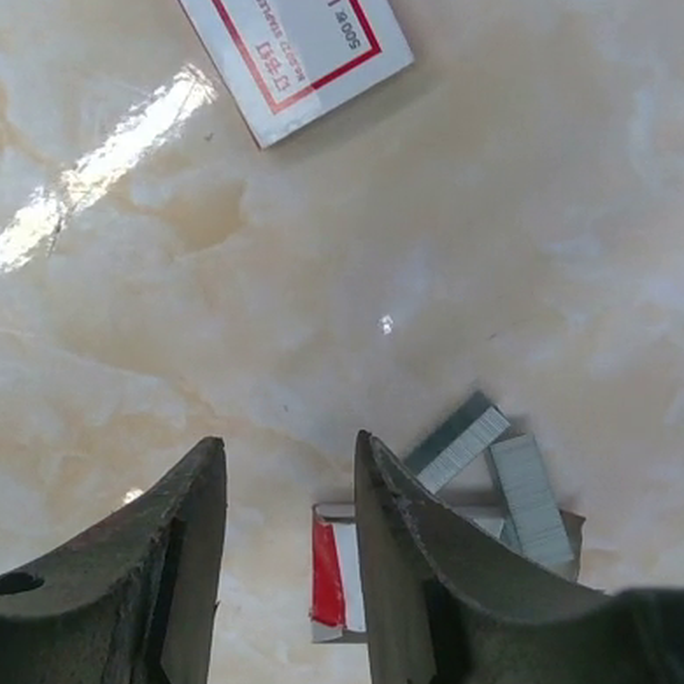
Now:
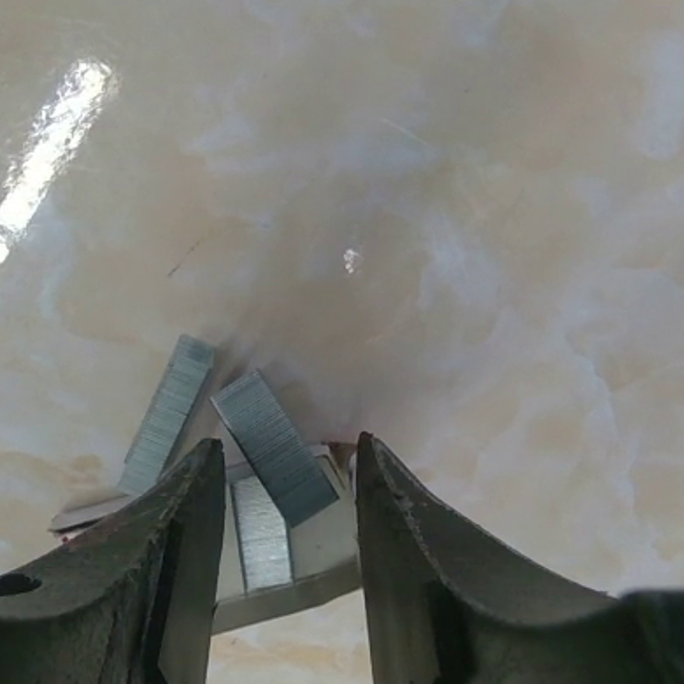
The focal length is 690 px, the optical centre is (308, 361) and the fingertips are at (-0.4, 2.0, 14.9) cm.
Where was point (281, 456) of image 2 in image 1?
[534, 509]
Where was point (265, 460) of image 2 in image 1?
[521, 509]
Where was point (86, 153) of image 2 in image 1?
[466, 227]
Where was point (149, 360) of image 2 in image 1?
[446, 399]
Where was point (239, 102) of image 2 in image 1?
[595, 225]
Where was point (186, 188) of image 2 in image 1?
[529, 276]
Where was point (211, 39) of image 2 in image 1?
[595, 174]
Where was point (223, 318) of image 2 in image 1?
[517, 384]
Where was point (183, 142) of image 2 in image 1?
[541, 242]
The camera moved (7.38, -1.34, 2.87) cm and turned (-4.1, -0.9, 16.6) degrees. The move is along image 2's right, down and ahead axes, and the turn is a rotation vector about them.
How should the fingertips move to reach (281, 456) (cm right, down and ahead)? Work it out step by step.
Same point in image 1: (534, 509)
Lens distortion: small
With the camera's turn undone = (534, 509) rotated by (4.1, 0.9, -16.6) degrees = (570, 388)
Shift in x = 570 - 281 = 289 px
Pixels from centre = 570 - 308 = 262 px
Depth = (focal length * move right - pixels from centre * move ahead) / shift = (690 * 7.38 - 262 * 2.87) / 289 = (5092.2 - 751.94) / 289 = 4340.26 / 289 = 15.0 cm
Right of the camera = (x - centre x) * depth / focal length = (281 - 308) * 15.0 / 690 = -0.6 cm
Down from the camera = (y - centre y) * depth / focal length = (456 - 361) * 15.0 / 690 = 2.1 cm
From the fingertips = (right, down, depth) - fingertips = (-0.6, 2.1, 15.0) - (-0.4, 2.0, 14.9) = (-0.2, 0.1, 0.1) cm
If I closed now, would that point be between the fingertips? yes
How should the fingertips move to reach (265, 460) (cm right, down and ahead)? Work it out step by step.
Same point in image 1: (521, 509)
Lens distortion: small
With the camera's turn undone = (521, 509) rotated by (4.1, 0.9, -16.6) degrees = (557, 391)
Shift in x = 557 - 265 = 292 px
Pixels from centre = 557 - 308 = 249 px
Depth = (focal length * move right - pixels from centre * move ahead) / shift = (690 * 7.38 - 249 * 2.87) / 292 = (5092.2 - 714.63) / 292 = 4377.57 / 292 = 15.0 cm
Right of the camera = (x - centre x) * depth / focal length = (265 - 308) * 15.0 / 690 = -0.9 cm
Down from the camera = (y - centre y) * depth / focal length = (460 - 361) * 15.0 / 690 = 2.2 cm
From the fingertips = (right, down, depth) - fingertips = (-0.9, 2.2, 15.0) - (-0.4, 2.0, 14.9) = (-0.5, 0.2, 0.1) cm
If I closed now, would that point be between the fingertips? yes
